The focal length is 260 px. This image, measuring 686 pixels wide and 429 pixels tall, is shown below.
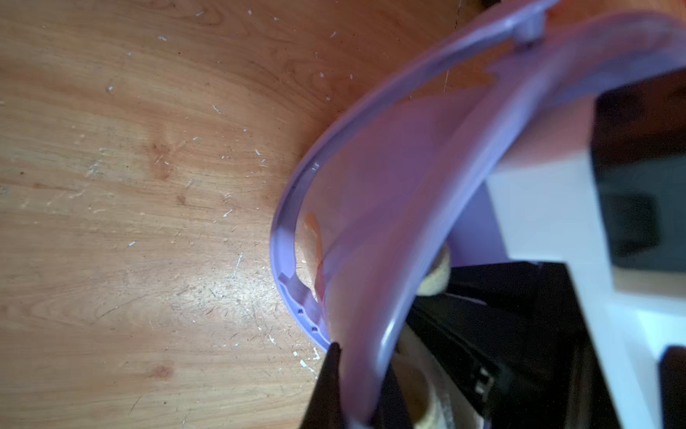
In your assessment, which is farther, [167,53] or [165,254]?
[165,254]

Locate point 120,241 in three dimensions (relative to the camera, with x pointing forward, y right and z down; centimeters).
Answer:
(19.7, -16.1, 1.8)

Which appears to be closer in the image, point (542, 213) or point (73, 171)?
point (542, 213)

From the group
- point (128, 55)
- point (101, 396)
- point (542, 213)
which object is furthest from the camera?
point (101, 396)

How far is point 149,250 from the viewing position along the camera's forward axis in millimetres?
205

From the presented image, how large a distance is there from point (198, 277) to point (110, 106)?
128mm

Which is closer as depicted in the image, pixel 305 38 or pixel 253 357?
pixel 305 38

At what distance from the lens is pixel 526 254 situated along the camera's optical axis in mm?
66

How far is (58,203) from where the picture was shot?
0.591 feet

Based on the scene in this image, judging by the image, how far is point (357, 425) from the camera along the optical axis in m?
0.07

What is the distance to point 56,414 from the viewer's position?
21.0cm

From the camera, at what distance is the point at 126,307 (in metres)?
0.21

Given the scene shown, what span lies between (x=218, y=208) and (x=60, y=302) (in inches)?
4.65

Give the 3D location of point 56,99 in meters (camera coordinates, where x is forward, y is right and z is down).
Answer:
(0.168, -0.176, -0.067)

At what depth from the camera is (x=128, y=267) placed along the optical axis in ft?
0.67

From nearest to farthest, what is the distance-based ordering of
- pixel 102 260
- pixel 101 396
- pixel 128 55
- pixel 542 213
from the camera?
pixel 542 213
pixel 128 55
pixel 102 260
pixel 101 396

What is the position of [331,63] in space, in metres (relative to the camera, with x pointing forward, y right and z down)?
(0.220, -0.009, -0.121)

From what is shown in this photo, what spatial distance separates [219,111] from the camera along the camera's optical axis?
0.20 meters

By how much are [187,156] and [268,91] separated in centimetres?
7.7

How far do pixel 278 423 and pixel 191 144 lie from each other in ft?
0.91

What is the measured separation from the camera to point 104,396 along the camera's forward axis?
0.22 metres

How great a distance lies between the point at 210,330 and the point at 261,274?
0.06m

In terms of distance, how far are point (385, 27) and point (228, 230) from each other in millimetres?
217
